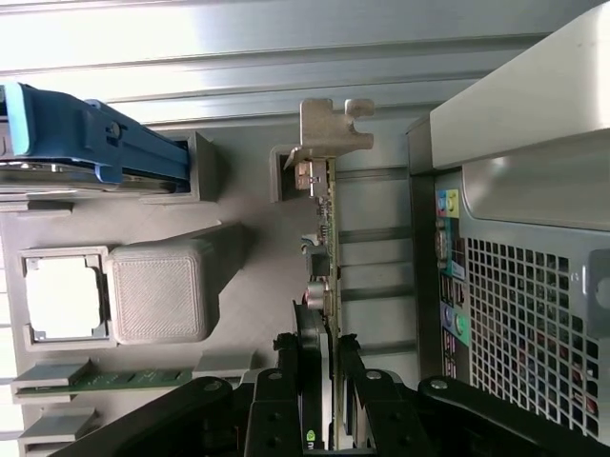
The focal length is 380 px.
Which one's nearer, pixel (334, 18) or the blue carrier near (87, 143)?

blue carrier near (87, 143)

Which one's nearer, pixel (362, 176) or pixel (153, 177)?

pixel (153, 177)

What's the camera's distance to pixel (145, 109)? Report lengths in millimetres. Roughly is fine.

246

